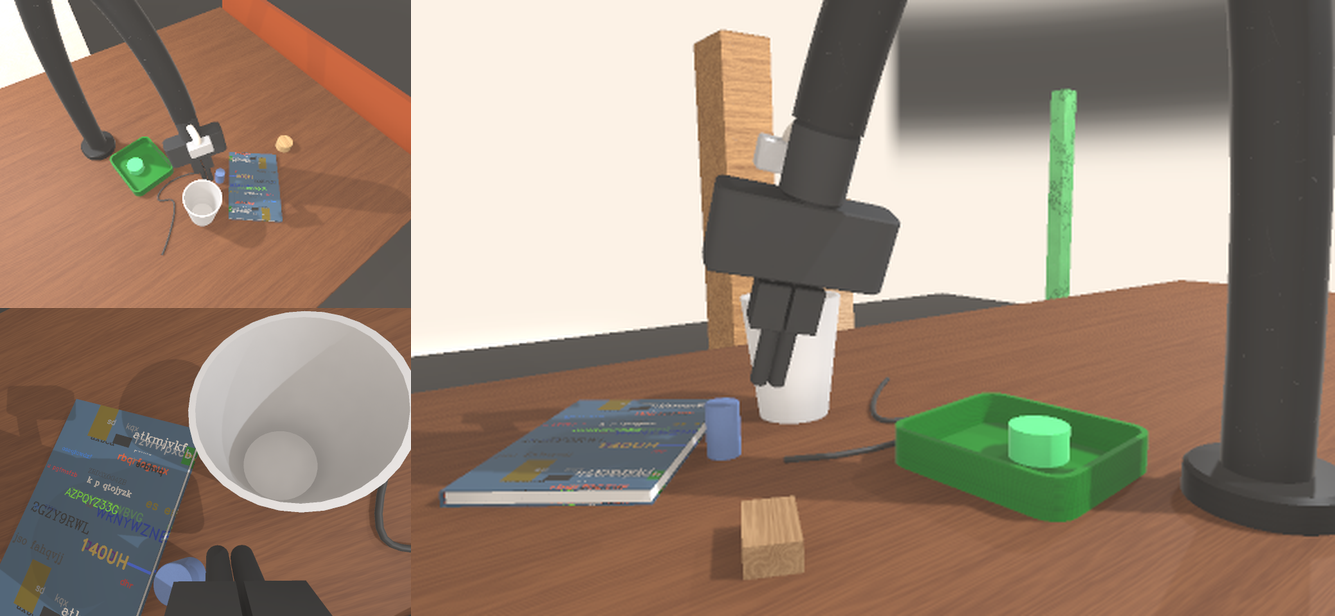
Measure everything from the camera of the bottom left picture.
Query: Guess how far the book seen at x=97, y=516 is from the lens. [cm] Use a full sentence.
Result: The book seen at x=97, y=516 is at a depth of 20.7 centimetres.
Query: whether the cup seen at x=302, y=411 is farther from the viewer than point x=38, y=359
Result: no
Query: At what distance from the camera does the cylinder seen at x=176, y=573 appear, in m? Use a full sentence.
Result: The range from the camera to the cylinder seen at x=176, y=573 is 0.155 metres.
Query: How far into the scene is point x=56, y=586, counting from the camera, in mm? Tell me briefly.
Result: The camera is separated from point x=56, y=586 by 199 millimetres.
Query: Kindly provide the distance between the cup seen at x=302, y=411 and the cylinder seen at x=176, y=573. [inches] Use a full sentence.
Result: A string stretched from the cup seen at x=302, y=411 to the cylinder seen at x=176, y=573 would measure 5.0 inches.
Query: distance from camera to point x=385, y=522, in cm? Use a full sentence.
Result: The estimated depth of point x=385, y=522 from the camera is 17.3 centimetres.
